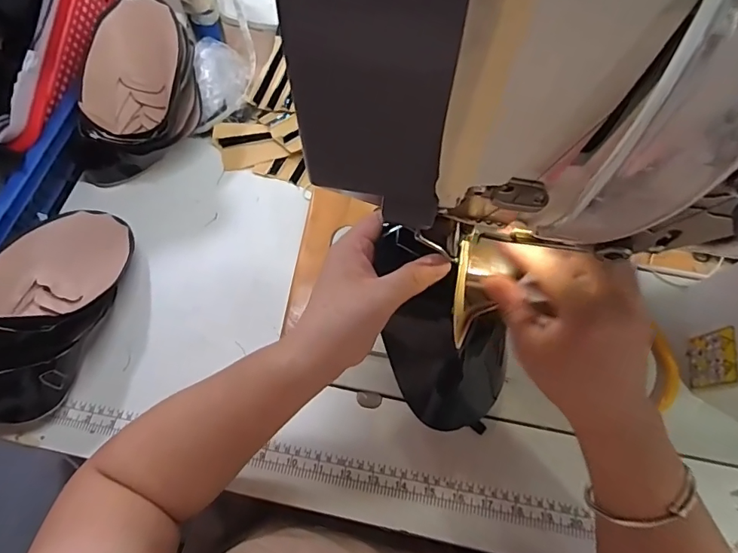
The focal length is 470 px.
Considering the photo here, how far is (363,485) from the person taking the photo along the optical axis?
42.7 cm

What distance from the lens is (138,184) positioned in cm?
56.7

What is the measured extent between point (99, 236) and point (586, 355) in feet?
1.615

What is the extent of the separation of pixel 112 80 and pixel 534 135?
59.9 centimetres

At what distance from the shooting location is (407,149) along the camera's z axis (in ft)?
0.594

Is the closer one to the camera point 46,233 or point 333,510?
point 333,510

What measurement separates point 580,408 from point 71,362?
1.430ft

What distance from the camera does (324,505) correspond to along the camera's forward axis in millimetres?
419

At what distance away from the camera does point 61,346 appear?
0.411 m

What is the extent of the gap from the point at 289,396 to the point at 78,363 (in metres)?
0.273

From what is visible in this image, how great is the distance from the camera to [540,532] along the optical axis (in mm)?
417

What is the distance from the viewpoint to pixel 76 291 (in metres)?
0.480

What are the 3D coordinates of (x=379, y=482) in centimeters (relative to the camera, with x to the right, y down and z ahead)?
(0.8, 18.8, 42.9)

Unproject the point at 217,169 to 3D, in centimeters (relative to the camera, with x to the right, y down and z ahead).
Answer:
(-19.8, -13.9, 59.1)

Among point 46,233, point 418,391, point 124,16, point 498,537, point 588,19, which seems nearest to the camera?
point 588,19

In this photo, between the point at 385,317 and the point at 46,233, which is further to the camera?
the point at 46,233

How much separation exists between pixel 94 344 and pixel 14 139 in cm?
26.2

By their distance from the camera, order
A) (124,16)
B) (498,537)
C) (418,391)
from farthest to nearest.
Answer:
1. (124,16)
2. (498,537)
3. (418,391)

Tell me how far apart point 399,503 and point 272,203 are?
362mm

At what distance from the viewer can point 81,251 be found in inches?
19.51

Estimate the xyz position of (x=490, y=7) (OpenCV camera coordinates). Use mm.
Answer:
(29, -65, 116)

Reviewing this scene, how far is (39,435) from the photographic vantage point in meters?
0.420
